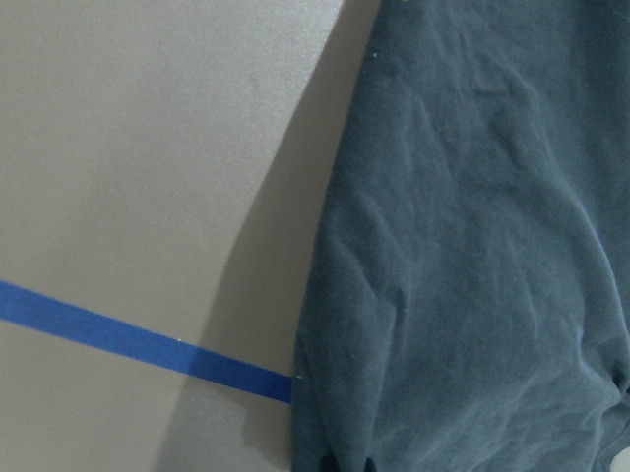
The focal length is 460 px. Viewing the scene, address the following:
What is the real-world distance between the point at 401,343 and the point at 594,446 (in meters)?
0.175

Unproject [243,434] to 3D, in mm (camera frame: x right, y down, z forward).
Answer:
(-26, 72, 168)

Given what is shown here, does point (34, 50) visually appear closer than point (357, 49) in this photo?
Yes

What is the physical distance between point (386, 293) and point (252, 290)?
4.9 centimetres

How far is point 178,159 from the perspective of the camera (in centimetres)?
14.1

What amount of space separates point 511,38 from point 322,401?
176mm

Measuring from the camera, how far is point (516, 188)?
210mm

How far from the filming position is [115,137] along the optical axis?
0.131 m

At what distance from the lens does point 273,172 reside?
0.518 feet

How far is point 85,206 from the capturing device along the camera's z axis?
130 mm

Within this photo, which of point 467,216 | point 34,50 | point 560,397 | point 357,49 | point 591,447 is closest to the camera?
point 34,50

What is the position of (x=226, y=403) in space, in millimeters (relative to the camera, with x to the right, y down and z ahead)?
(-31, 59, 162)

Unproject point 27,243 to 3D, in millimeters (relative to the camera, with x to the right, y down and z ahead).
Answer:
(-78, 1, 124)

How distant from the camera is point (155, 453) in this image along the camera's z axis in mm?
151

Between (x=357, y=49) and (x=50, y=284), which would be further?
(x=357, y=49)

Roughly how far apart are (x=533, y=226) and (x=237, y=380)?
0.501 ft

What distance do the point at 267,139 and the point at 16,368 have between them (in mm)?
101

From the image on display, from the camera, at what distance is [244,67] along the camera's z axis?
0.483 ft

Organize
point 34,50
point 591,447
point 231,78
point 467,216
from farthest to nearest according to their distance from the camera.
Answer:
point 591,447 → point 467,216 → point 231,78 → point 34,50

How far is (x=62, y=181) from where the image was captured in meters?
0.126

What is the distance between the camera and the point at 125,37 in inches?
5.05

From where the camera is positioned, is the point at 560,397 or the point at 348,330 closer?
the point at 348,330

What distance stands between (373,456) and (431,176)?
0.117 m
